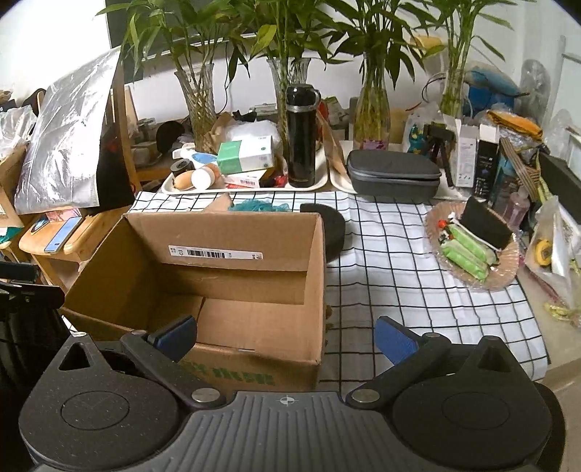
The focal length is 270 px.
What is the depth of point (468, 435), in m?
0.037
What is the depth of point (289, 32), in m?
0.471
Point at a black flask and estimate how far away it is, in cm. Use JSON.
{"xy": [303, 99], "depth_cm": 48.8}
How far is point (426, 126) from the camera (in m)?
0.579
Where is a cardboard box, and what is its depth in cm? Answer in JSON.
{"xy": [257, 308], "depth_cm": 39.6}
